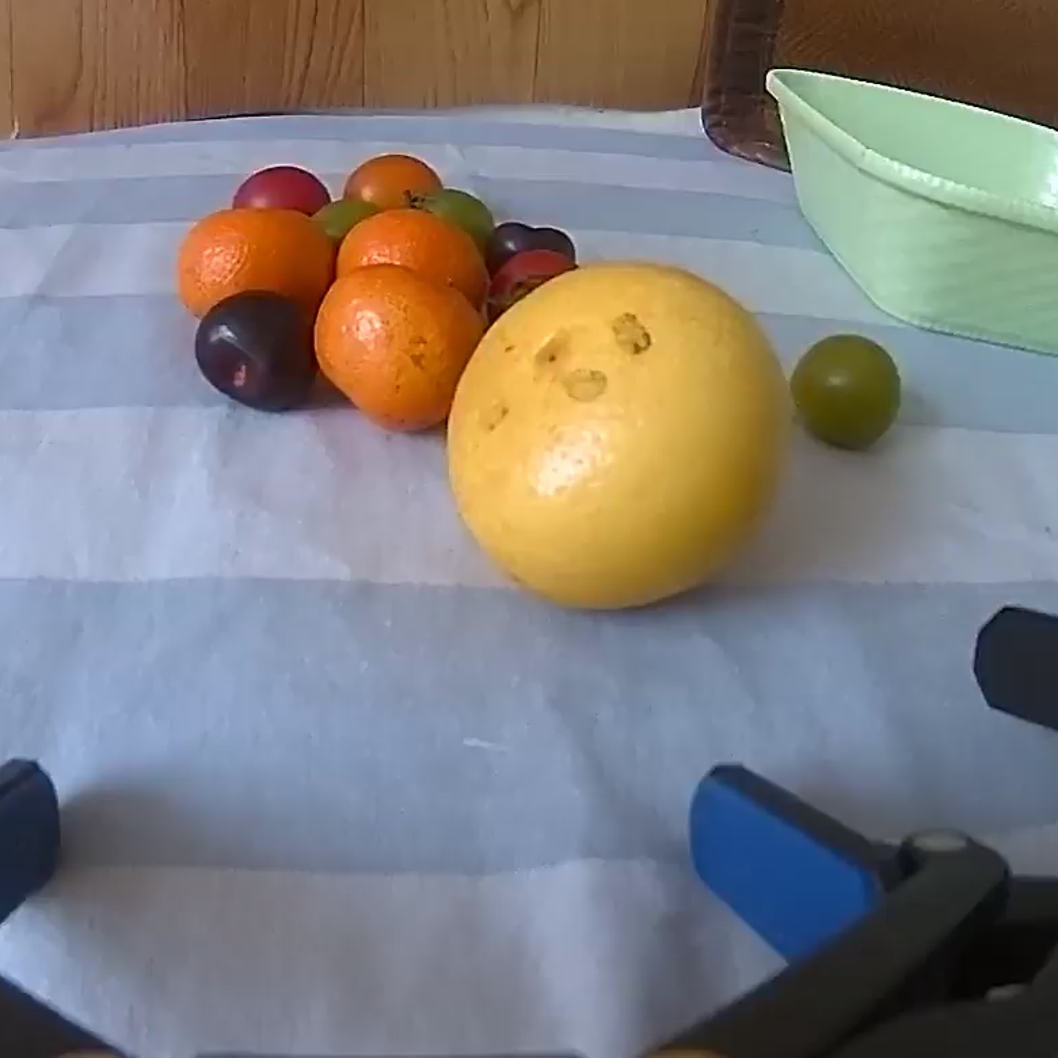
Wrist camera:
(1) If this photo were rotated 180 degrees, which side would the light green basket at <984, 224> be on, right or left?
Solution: left
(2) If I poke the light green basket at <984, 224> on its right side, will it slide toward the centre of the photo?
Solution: yes
